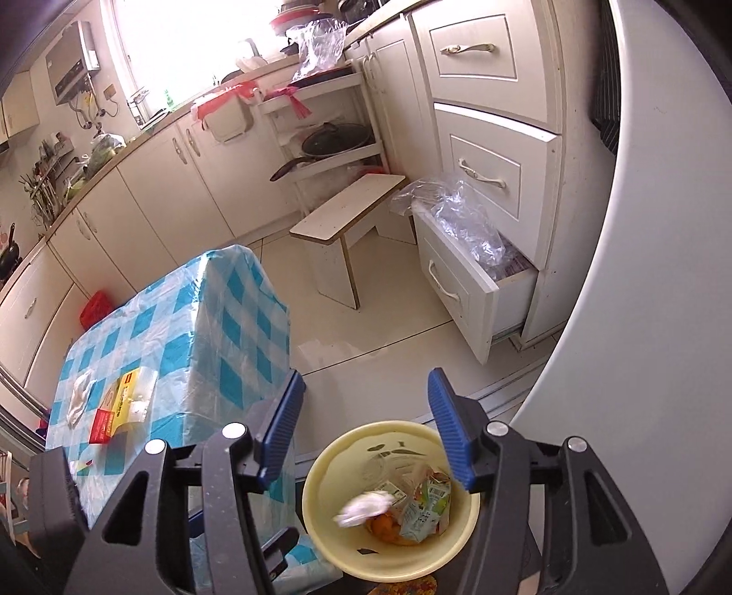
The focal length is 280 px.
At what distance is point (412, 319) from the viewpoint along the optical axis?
30.49 inches

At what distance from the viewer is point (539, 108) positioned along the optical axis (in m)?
0.23

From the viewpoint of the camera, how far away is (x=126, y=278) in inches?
45.83

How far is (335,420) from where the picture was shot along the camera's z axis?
632 mm

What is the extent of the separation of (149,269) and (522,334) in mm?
1671

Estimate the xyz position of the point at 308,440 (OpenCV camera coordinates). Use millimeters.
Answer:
(-137, 319, 609)

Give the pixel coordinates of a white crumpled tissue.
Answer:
(77,398)

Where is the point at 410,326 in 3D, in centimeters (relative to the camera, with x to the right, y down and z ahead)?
(12.0, 5.2, 76.4)

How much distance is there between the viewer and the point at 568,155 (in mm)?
244

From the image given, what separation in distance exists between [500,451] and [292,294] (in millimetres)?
965

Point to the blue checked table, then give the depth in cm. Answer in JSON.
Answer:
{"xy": [192, 330], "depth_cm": 29.9}

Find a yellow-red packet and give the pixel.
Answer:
(116, 404)

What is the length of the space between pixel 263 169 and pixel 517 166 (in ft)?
3.48

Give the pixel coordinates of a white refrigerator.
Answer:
[641, 320]

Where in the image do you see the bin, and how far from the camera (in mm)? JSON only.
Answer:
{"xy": [330, 539], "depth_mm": 272}

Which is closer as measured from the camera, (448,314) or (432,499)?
(432,499)

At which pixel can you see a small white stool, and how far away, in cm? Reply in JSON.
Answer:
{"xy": [347, 214], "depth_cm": 73.0}

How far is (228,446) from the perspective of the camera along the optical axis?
0.07 metres

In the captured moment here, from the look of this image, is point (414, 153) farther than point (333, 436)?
Yes

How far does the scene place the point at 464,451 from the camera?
0.07m

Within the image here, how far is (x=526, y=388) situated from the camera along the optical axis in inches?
22.13

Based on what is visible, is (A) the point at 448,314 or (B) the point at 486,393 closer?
(B) the point at 486,393

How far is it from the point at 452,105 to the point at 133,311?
2.307ft
